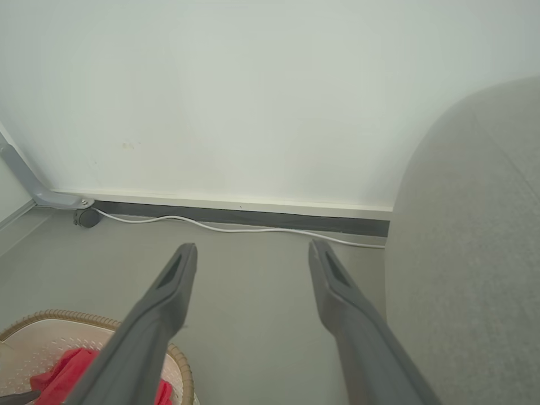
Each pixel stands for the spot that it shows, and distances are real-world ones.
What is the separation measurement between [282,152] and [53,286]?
0.622 metres

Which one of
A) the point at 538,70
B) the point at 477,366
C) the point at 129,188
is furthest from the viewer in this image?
the point at 129,188

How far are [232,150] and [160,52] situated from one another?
0.223 meters

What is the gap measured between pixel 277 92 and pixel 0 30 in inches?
24.06

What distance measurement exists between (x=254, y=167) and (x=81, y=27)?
425 millimetres

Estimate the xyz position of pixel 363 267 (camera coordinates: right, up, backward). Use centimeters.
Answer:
(19.1, -13.5, -58.0)

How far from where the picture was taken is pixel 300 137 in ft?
1.818

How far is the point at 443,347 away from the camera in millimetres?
172

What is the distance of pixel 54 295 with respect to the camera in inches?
22.86

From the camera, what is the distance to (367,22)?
421 millimetres

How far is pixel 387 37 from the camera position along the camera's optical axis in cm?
42.7

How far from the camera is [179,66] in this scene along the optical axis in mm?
520

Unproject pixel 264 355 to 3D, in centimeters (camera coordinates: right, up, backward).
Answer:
(-0.9, -25.2, -43.8)

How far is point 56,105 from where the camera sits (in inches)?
25.08

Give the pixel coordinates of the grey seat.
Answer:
[508,253]

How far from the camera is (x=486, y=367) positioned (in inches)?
5.11

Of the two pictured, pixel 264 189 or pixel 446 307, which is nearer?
pixel 446 307

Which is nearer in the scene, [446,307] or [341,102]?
[446,307]
